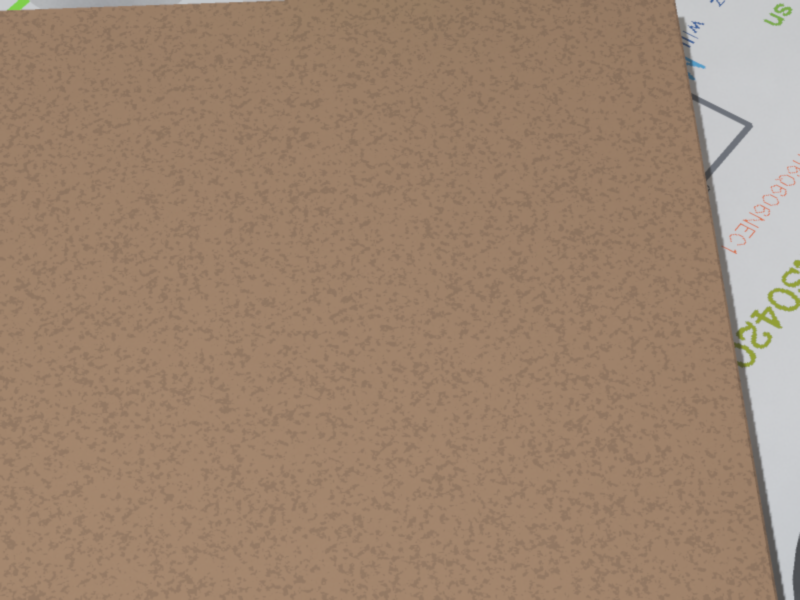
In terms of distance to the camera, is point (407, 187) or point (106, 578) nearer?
point (106, 578)

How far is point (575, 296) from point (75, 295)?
5.60 inches

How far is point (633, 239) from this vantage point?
703mm

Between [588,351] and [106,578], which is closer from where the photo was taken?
[106,578]

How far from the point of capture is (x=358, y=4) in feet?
2.506

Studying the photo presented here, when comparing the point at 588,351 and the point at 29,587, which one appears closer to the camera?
the point at 29,587

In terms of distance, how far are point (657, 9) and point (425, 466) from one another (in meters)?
0.190

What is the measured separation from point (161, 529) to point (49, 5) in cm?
22.8

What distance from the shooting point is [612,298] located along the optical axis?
68.9 centimetres

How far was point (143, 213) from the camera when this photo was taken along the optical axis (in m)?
0.710

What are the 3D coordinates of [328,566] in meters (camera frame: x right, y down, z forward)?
(-0.019, 0.070, 0.633)

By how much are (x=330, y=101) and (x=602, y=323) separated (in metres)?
0.116

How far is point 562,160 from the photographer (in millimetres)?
722

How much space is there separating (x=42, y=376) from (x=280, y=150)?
10.6cm

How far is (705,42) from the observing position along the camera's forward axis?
0.791 metres

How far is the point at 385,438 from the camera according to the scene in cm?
65.9

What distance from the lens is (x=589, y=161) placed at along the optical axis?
72.2 cm

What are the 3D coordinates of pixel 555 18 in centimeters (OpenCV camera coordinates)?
(4.9, -8.8, 76.0)

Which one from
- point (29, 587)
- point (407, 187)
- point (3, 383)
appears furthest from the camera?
point (407, 187)

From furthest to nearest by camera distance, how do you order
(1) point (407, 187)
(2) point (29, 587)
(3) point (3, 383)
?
(1) point (407, 187) > (3) point (3, 383) > (2) point (29, 587)

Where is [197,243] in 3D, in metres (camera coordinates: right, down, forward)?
(-0.059, -0.016, 0.702)

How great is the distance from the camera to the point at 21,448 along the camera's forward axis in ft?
2.156

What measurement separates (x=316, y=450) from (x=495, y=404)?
0.051 meters
